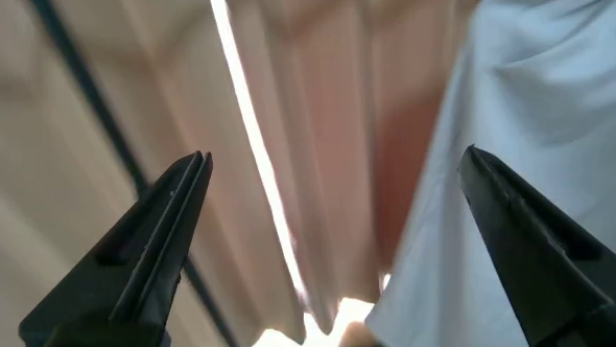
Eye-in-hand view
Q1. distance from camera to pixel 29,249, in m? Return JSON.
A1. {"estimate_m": 0.613}

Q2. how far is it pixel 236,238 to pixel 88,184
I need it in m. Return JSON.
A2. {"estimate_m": 0.330}

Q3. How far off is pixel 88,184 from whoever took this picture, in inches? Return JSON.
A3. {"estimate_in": 23.0}

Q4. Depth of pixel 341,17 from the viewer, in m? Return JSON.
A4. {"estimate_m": 0.548}

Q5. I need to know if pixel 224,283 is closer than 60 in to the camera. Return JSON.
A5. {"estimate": true}

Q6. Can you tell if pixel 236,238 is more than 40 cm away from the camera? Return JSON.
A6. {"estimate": true}

